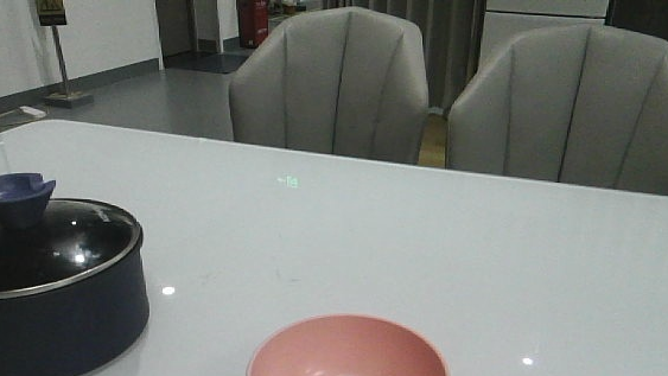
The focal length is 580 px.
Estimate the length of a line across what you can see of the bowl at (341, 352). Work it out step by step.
Actual span ≈ 13.3 cm
Edge pixels: (247, 370), (446, 370)
Span in the image = 446 - 247 = 199 px
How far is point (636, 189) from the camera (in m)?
1.140
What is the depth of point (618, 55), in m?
1.153
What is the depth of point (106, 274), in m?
0.439
